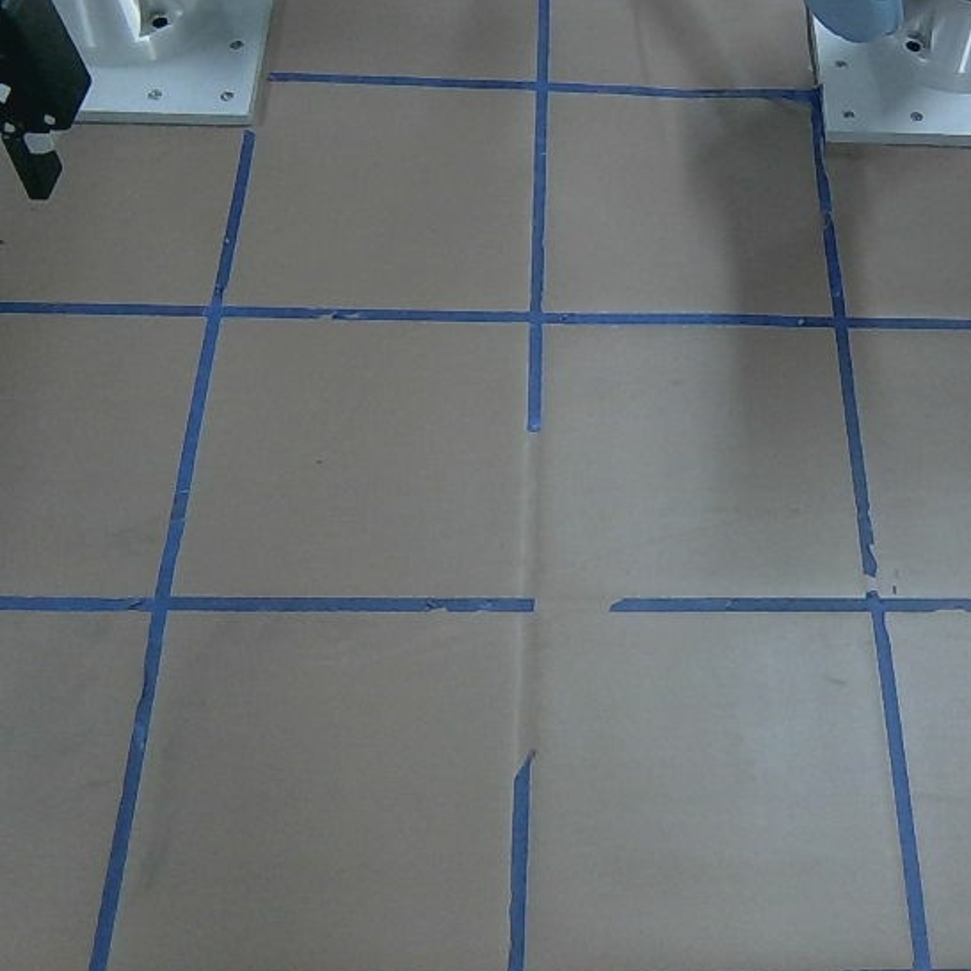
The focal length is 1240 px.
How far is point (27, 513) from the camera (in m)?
0.868
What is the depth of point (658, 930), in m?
0.753
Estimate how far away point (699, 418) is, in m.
0.931
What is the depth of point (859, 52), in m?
1.104
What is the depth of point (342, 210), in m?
1.016
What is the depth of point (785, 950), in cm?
74.7
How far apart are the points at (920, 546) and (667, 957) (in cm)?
33.0
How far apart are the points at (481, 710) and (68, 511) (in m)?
0.327
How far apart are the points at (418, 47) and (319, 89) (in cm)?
9.6
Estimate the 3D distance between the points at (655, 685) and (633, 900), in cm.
13.6
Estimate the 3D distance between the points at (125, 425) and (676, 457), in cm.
40.3
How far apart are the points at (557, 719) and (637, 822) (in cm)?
8.4
